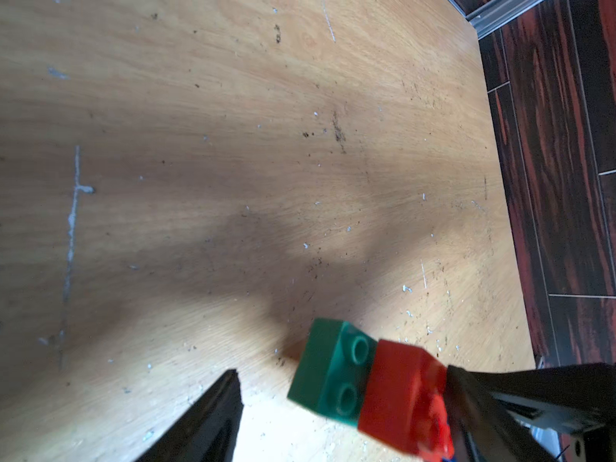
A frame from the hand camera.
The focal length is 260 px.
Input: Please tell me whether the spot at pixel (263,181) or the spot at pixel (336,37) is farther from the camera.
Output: the spot at pixel (336,37)
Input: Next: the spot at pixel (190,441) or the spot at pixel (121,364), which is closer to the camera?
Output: the spot at pixel (190,441)
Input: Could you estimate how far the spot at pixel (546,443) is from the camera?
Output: 157 millimeters
